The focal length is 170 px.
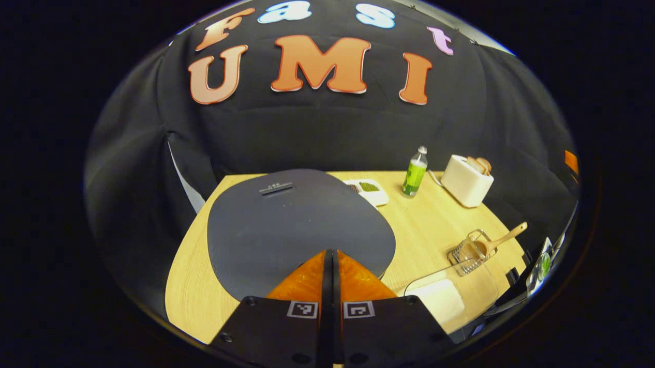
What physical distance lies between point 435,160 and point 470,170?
12.93 inches

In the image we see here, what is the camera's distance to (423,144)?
706mm

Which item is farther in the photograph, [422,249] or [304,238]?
[422,249]

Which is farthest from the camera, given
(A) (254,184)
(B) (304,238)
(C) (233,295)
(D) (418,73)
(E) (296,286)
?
(D) (418,73)

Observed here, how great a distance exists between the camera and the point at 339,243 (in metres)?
0.18

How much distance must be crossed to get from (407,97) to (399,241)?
2.104 ft

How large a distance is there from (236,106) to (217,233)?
627 mm

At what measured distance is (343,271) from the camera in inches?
4.09

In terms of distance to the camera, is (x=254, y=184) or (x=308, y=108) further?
(x=308, y=108)

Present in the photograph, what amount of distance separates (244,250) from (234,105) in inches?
26.36

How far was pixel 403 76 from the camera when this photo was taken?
0.50 m

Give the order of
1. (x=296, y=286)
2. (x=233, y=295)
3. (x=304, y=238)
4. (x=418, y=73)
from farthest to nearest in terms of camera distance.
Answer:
1. (x=418, y=73)
2. (x=304, y=238)
3. (x=233, y=295)
4. (x=296, y=286)

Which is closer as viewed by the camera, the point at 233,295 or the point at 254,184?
the point at 233,295

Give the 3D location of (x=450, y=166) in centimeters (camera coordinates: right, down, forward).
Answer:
(53.8, -8.9, 57.6)

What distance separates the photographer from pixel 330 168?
29.84 inches

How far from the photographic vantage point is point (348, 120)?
2.043 feet

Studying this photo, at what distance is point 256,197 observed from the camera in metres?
0.23

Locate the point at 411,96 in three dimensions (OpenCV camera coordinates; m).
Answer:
(0.360, -0.433, 0.558)

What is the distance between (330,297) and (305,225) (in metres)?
0.13

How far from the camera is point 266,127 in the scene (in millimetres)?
614

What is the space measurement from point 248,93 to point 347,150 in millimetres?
507

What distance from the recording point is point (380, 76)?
504 millimetres

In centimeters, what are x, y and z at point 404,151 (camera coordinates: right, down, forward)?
(37.2, -18.0, 72.8)
